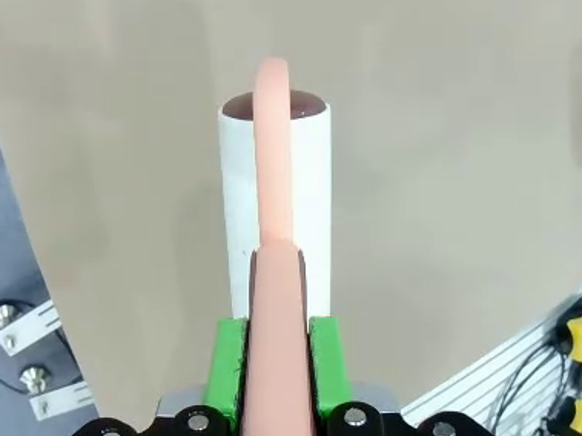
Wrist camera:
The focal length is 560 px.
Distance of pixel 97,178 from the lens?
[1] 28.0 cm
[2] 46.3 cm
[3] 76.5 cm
1
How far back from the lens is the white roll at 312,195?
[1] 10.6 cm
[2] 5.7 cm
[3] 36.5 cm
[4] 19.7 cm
4
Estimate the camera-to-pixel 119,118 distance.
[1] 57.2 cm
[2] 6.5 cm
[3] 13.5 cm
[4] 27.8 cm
4
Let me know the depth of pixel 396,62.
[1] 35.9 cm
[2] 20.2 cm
1
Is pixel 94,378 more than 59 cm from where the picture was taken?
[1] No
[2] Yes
1
